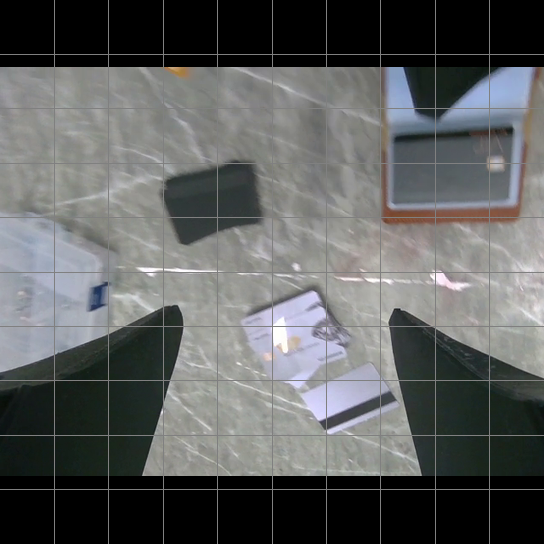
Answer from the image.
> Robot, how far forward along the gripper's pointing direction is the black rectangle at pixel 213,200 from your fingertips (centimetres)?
18.5 cm
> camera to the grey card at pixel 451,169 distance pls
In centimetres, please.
27.8 cm
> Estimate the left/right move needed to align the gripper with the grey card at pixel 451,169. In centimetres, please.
right 11.9 cm
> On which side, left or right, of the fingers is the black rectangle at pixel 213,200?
left
